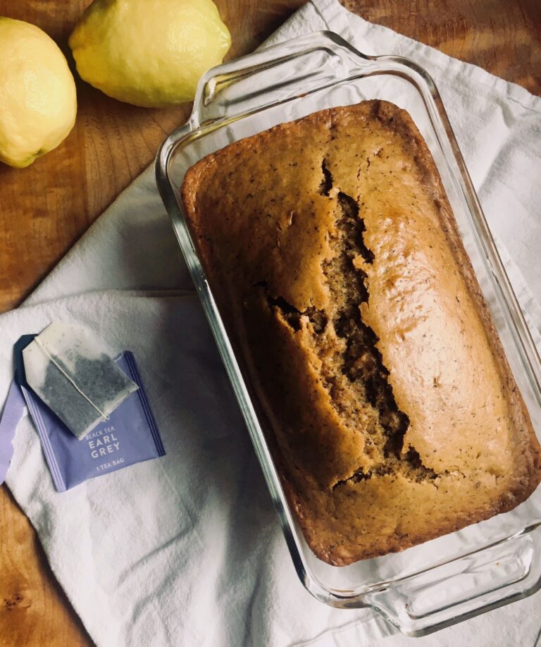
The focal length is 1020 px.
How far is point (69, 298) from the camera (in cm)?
54.2
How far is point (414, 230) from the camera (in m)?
0.481
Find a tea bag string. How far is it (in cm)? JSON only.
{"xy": [69, 378], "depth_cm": 54.3}
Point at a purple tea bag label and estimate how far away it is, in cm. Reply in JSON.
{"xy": [101, 440], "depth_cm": 54.6}
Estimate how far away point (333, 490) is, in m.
0.482
